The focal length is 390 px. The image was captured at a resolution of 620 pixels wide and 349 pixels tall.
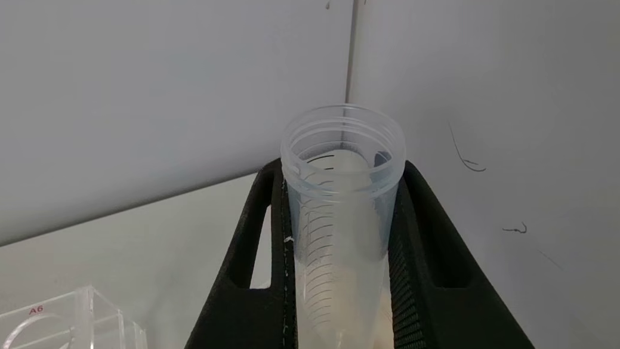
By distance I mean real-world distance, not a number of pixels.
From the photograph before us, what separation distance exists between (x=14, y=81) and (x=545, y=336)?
30.4 cm

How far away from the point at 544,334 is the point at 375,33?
191 millimetres

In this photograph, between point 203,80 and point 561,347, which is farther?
point 203,80

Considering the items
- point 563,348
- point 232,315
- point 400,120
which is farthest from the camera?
point 400,120

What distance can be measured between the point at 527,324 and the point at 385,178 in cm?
11.4

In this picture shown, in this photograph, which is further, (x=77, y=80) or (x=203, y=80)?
(x=203, y=80)

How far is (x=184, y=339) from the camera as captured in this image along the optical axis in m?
0.24

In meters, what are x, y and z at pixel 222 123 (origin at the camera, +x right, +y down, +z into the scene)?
(-0.066, -0.038, 0.292)

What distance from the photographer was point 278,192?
154 millimetres

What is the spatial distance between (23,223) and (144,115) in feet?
0.43

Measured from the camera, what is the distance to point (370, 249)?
15.6 centimetres

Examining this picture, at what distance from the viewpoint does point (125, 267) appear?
27.0 centimetres

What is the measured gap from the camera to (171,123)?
0.900 ft

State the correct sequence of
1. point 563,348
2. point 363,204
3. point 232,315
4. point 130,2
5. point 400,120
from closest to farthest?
point 232,315, point 363,204, point 563,348, point 130,2, point 400,120

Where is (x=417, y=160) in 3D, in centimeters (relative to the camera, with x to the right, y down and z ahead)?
(6.7, -0.9, 24.5)

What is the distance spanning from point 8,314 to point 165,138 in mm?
143

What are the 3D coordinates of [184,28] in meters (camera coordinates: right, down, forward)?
(-0.074, -0.086, 0.230)

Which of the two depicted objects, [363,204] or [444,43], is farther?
[444,43]

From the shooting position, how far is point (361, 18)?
0.26m

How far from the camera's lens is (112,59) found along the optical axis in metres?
0.23

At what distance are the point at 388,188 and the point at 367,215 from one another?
13 mm

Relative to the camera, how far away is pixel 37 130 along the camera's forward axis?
24.0 cm

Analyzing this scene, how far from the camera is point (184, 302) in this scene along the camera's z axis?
0.834 feet
